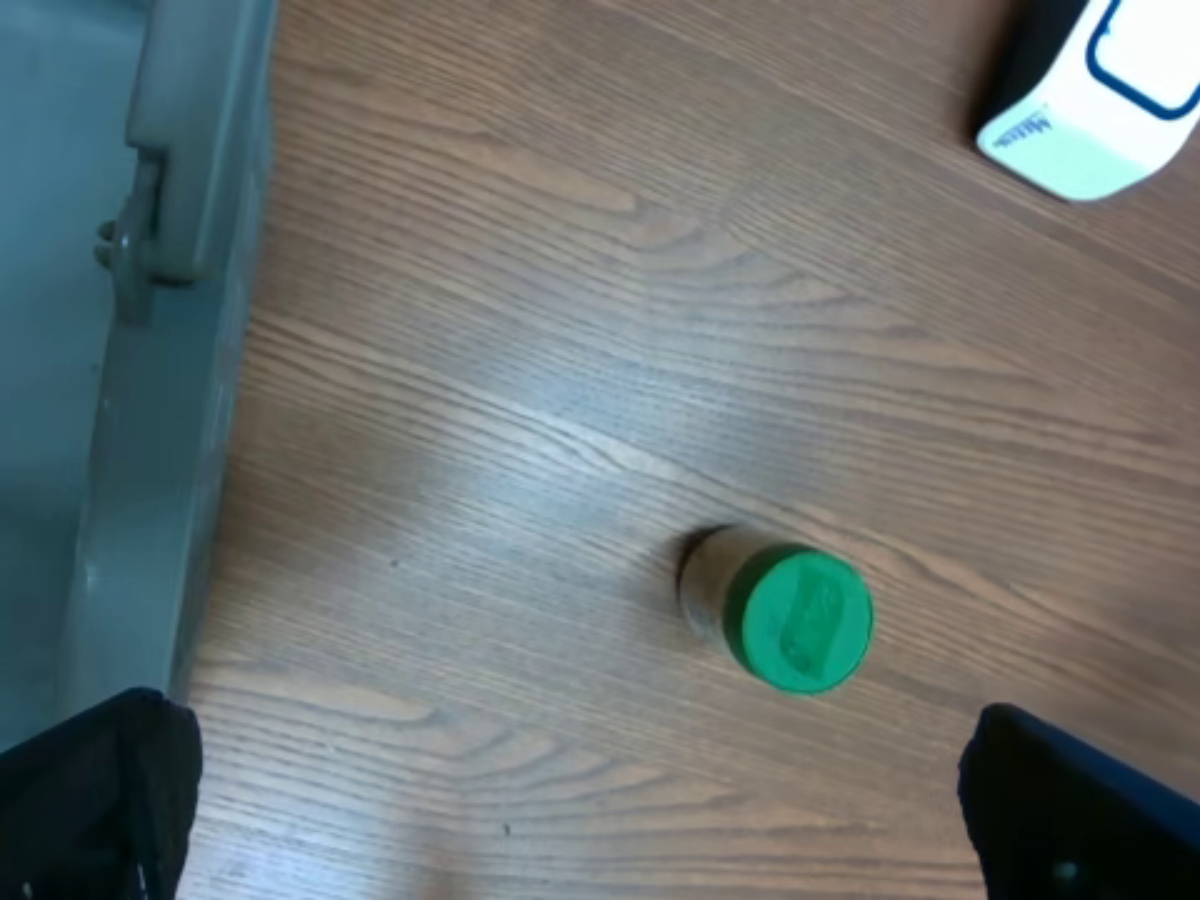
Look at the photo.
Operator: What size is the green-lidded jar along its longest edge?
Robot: 9.7 cm.
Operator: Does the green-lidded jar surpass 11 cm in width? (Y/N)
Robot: N.
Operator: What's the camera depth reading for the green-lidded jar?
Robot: 36.1 cm.
